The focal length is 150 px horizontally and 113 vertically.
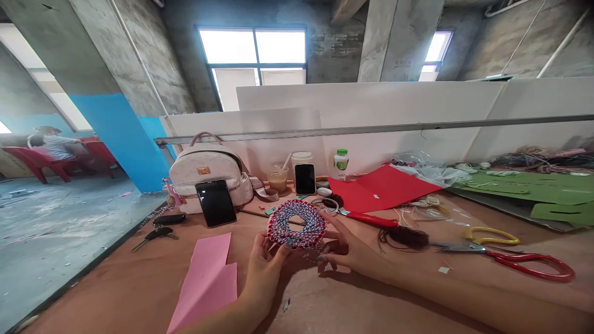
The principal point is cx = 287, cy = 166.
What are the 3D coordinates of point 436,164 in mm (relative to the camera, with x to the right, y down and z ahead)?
(601, -12, 591)

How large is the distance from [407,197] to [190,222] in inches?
27.48

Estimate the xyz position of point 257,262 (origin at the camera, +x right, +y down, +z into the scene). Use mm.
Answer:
(-52, 217, 249)

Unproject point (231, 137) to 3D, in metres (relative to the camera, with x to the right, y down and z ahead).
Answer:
(-0.210, -0.144, 0.552)

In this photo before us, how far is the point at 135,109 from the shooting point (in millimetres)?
1548

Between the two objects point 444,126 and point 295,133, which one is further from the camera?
point 444,126

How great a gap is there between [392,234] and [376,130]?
0.514 meters

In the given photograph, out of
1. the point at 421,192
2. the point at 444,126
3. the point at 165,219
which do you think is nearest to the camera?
the point at 165,219

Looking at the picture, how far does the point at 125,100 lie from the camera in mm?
1427

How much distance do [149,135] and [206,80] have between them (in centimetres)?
200.1

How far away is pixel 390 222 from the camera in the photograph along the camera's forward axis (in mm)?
377

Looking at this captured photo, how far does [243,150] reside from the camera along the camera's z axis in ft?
2.081

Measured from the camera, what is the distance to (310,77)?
10.635 ft

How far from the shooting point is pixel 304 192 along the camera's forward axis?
0.751 metres

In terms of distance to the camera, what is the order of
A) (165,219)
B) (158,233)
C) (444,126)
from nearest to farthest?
(158,233), (165,219), (444,126)

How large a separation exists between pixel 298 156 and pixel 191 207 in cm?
39.9

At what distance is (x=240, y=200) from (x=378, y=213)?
0.435 meters

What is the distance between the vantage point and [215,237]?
1.221ft

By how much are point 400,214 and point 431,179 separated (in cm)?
26.8

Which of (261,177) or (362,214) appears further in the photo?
(261,177)

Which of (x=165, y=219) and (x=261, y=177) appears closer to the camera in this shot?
(x=165, y=219)

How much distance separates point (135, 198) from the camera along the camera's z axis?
2.382m

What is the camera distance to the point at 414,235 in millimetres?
343
